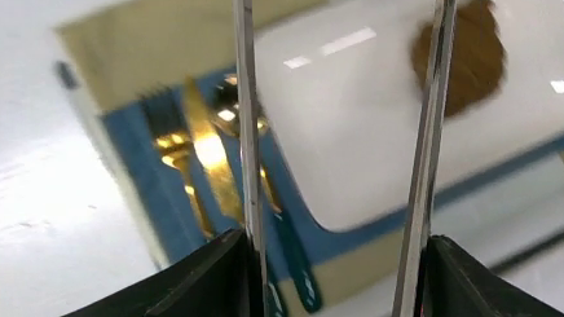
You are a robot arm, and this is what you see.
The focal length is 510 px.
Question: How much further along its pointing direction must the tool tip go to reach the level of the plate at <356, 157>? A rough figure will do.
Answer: 17 centimetres from the fingertips.

